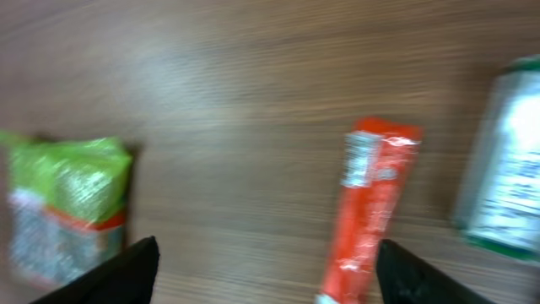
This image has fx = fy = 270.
What offset, measured in the gripper's frame, separates the fingertips from the red packet?
Answer: 6.9 cm right, 0.8 cm up, 7.9 cm forward
